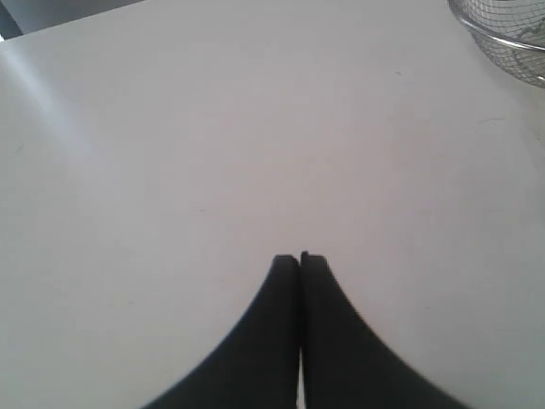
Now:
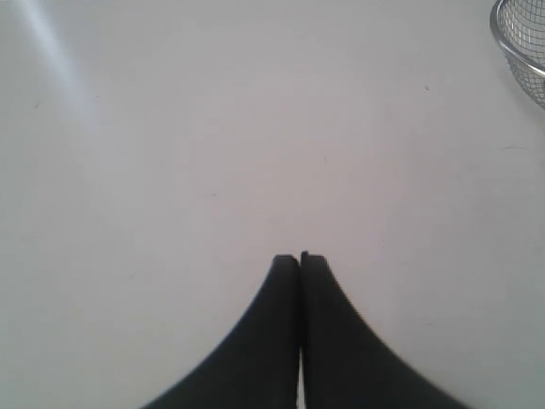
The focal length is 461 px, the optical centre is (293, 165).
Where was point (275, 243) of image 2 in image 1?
[270, 250]
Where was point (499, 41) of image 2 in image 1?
[459, 18]
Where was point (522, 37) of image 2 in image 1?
[485, 8]
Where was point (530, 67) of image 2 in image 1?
[494, 38]
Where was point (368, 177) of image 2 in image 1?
[353, 170]
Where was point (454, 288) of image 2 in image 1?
[447, 267]
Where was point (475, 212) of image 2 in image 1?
[460, 188]
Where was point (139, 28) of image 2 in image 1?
[113, 58]
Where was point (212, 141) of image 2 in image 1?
[197, 159]
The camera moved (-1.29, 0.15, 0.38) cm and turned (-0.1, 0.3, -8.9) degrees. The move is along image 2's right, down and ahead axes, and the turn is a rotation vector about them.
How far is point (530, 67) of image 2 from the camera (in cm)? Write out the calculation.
In image 1: (494, 38)
Lens distortion: small
Without the rotation = (494, 38) rotated by (0.1, -0.3, 8.9) degrees = (508, 70)
Disparity in x = 508 − 530 = -22 px
Pixels from centre = 508 − 293 = 215 px
Depth = (focal length × move right − pixels from centre × move ahead) / disparity = (461 × (-1.29) − 215 × 0.38) / (-22) = (-594.69 − 81.7) / (-22) = -676.39 / (-22) = 30.7 cm
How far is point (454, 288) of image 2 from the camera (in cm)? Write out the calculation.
In image 1: (447, 267)
Lens distortion: small
Without the rotation = (447, 267) rotated by (0.1, -0.3, 8.9) degrees = (427, 288)
Disparity in x = 427 − 454 = -27 px
Pixels from centre = 427 − 293 = 134 px
Depth = (focal length × move right − pixels from centre × move ahead) / disparity = (461 × (-1.29) − 134 × 0.38) / (-27) = (-594.69 − 50.92) / (-27) = -645.61 / (-27) = 23.9 cm
